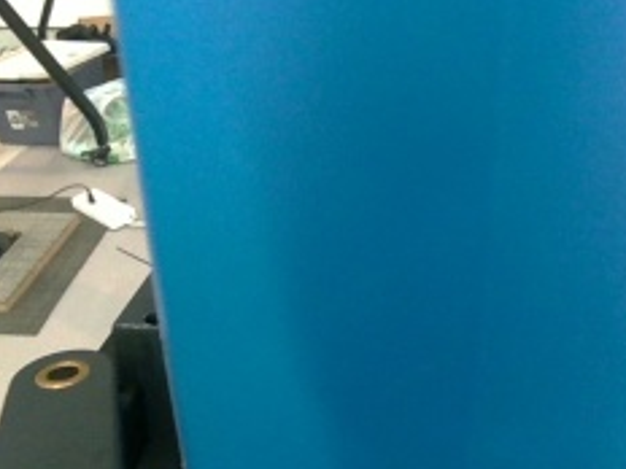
distance from camera to the spot at [543, 173] ... 5 cm
range delta the spot at [101, 136] minus the spot at [238, 451] ... 212 cm
the spot at [117, 268] z-depth ... 165 cm
camera range to the spot at [12, 246] ... 175 cm
the spot at [497, 233] z-depth ... 5 cm
range to the spot at [25, 297] ... 156 cm
measured distance the spot at [497, 233] to the spot at [101, 136] ... 230 cm
